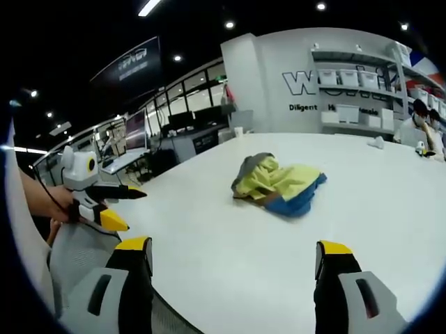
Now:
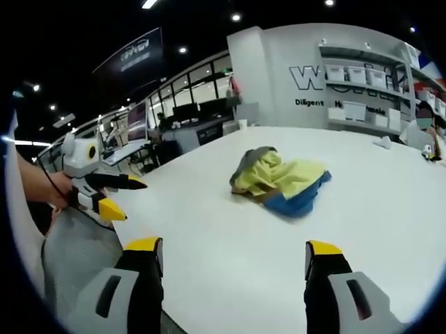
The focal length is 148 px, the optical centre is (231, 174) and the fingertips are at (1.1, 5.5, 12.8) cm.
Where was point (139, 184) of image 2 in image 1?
[139, 193]
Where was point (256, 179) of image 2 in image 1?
[256, 184]
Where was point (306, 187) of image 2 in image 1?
[304, 189]
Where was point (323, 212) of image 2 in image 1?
[321, 212]
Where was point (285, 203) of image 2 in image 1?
[285, 205]
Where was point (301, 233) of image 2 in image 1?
[301, 233]
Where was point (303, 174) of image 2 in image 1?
[300, 177]
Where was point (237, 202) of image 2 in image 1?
[239, 206]
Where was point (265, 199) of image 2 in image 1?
[265, 202]
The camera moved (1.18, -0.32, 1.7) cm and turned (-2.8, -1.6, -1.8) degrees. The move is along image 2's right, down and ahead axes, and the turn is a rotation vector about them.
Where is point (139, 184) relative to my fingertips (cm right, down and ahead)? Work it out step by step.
In image 1: (139, 193)
Lens distortion: too large to triangulate
Estimated depth ≈ 23.6 cm
Right of the camera ≈ -17.1 cm
Down from the camera ≈ 2.0 cm
Offset = (right, down, depth) - fingertips = (-17.1, 2.0, 23.6) - (1.1, 5.5, 12.8) = (-18.2, -3.5, 10.8) cm
Would the fingertips close on that exact spot? no
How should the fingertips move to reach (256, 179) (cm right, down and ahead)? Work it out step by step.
In image 1: (256, 184)
Lens distortion: small
With the camera's turn undone = (256, 184) rotated by (2.8, 1.6, 1.8) degrees = (260, 178)
Disparity in x = 260 - 256 = 4 px, too small to triangulate
Estimated depth ≈ 37.1 cm
Right of the camera ≈ 6.5 cm
Down from the camera ≈ 1.4 cm
Offset = (right, down, depth) - fingertips = (6.5, 1.4, 37.1) - (1.1, 5.5, 12.8) = (5.4, -4.1, 24.3) cm
Would the fingertips close on that exact spot? no
